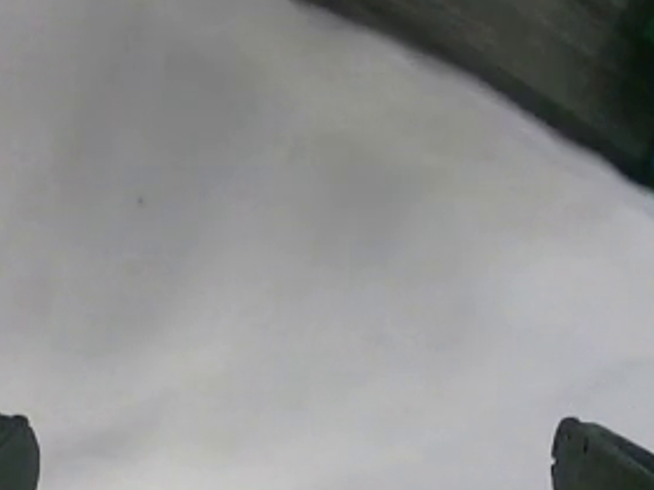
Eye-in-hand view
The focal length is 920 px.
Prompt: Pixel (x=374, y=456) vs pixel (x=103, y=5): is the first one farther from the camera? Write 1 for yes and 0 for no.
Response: 1

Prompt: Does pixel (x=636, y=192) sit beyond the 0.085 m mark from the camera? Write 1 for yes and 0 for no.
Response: 1

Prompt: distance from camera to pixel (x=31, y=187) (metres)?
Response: 0.164 m

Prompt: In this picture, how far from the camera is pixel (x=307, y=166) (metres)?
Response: 0.177 m

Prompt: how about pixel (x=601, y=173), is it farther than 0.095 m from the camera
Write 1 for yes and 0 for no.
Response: 1

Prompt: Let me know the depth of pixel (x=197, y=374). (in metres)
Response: 0.186 m

